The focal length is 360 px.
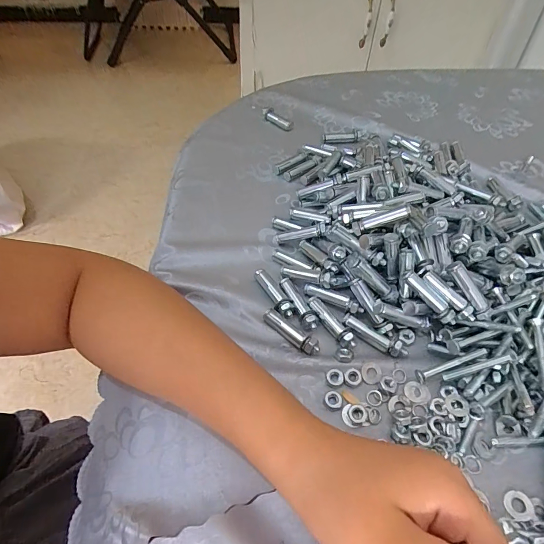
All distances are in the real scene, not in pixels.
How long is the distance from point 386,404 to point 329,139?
1.128 feet

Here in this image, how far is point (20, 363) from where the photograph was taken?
1.052 metres

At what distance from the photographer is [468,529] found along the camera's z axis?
5.86 inches

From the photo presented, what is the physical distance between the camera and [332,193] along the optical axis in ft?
1.221

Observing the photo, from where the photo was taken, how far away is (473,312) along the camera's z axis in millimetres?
290

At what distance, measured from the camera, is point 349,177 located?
0.380 metres

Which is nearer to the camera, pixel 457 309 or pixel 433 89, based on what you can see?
pixel 457 309

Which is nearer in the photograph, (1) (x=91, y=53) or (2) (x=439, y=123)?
(2) (x=439, y=123)

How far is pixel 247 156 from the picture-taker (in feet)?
1.503

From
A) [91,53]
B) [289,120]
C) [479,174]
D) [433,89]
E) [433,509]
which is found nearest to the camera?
[433,509]

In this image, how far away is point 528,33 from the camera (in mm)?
1044

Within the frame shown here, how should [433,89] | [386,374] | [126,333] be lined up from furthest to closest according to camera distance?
1. [433,89]
2. [386,374]
3. [126,333]

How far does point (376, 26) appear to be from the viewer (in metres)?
1.100

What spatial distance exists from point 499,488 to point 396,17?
1.224 meters

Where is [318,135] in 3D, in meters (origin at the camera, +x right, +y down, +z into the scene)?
(0.062, -0.180, 0.475)

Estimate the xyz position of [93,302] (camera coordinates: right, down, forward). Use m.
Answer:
(-0.123, 0.021, 0.248)

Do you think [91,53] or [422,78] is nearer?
[422,78]

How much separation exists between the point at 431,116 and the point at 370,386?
1.435 feet

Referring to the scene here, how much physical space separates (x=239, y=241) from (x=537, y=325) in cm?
26.4

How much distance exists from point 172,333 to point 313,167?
0.280 meters

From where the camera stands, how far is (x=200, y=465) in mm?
243

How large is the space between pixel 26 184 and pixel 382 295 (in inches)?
67.72

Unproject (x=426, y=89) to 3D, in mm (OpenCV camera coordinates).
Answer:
(248, -293, 576)
